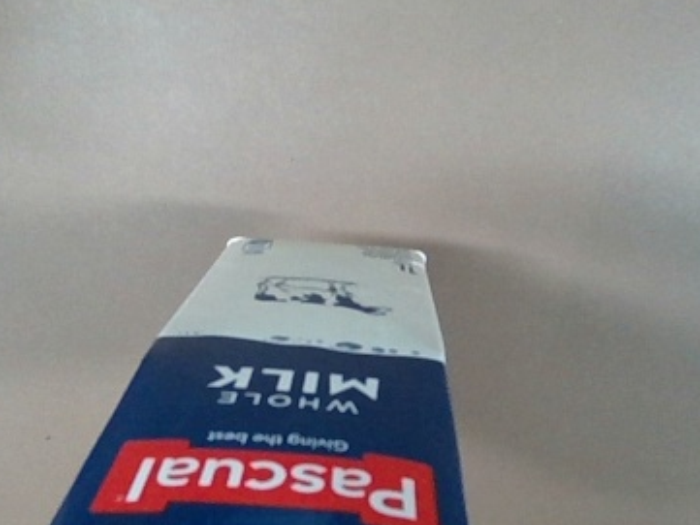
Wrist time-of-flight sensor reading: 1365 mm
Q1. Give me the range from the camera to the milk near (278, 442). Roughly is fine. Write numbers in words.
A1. Fourteen centimetres.

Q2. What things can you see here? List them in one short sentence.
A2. I can see a carton of Pascual whole milk and a plain beige surface.

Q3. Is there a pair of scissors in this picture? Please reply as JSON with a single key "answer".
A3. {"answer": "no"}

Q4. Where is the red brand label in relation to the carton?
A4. The red label is on the blue part of the carton.

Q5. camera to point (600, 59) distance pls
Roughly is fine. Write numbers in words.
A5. Thirty-seven centimetres.

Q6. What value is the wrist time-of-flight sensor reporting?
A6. It reads 1365 mm.

